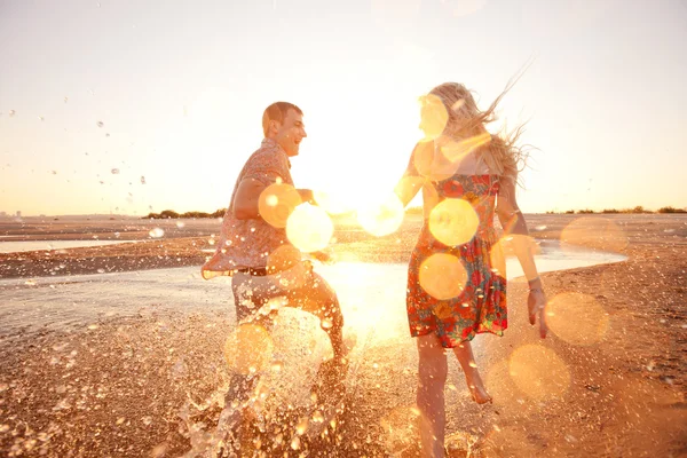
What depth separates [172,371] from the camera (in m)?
3.70

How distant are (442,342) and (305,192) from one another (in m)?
1.25

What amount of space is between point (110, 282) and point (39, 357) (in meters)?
4.55

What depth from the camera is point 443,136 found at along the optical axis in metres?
2.42

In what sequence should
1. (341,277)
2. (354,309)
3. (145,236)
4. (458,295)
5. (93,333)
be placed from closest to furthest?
(458,295) → (93,333) → (354,309) → (341,277) → (145,236)

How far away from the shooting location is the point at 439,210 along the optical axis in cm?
238

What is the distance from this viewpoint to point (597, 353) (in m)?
3.86

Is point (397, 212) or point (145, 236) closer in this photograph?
point (397, 212)

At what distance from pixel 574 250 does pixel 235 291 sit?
44.6 feet

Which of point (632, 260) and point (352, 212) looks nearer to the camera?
point (352, 212)

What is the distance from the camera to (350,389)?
327 centimetres

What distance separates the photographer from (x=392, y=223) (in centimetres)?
246

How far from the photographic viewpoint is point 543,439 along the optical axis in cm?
251

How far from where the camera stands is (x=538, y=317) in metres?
2.35

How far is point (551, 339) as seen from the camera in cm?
432

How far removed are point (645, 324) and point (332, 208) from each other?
398 centimetres

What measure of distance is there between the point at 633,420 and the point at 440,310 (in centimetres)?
151

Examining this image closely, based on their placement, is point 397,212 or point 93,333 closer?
point 397,212

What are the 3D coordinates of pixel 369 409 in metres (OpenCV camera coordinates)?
(0.18, 1.24, 2.94)

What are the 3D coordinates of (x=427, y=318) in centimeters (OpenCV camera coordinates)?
(45, 48, 231)

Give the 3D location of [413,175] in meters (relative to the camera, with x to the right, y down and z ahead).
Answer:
(0.40, -0.30, 2.41)

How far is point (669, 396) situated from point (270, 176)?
302 centimetres

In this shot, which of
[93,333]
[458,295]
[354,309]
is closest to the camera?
[458,295]
